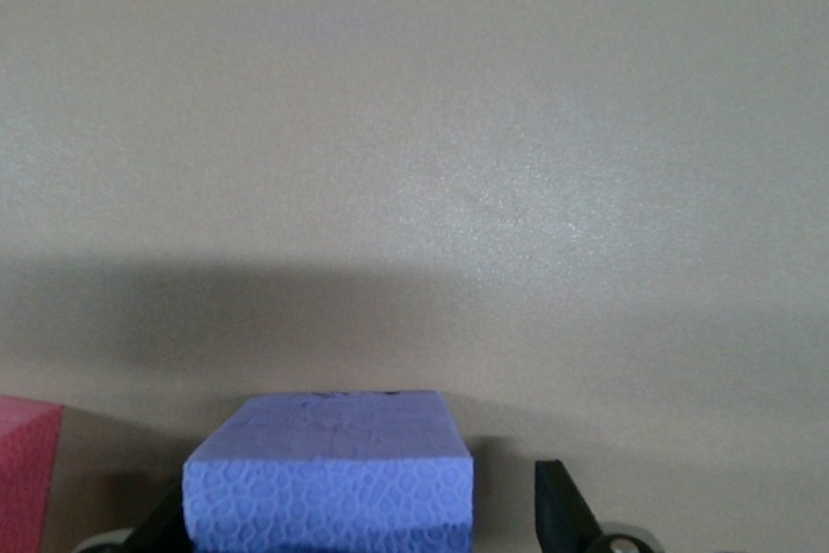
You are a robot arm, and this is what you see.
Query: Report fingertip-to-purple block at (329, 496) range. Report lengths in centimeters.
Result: 5.5
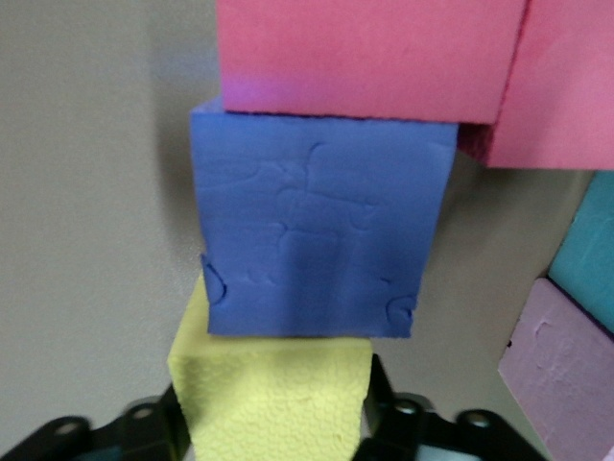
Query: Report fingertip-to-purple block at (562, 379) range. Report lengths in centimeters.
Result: 11.7
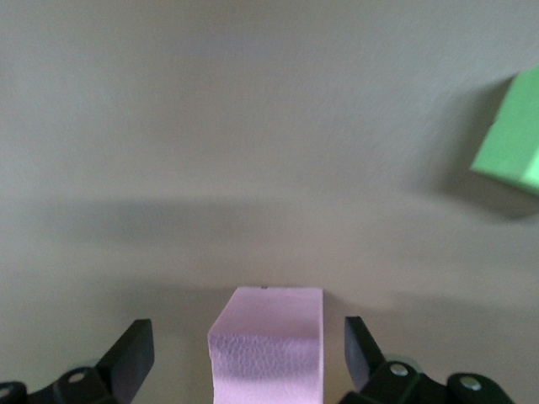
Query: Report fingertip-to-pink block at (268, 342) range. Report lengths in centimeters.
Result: 1.7
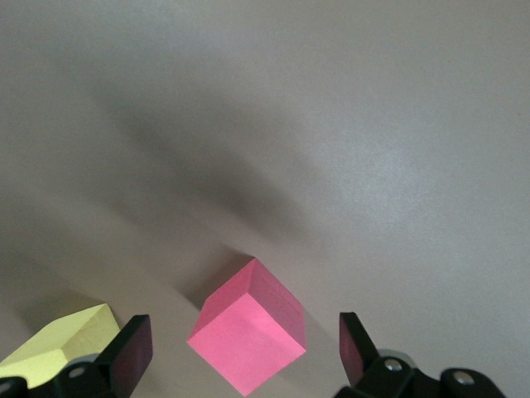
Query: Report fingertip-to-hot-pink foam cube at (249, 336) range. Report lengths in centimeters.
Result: 6.2
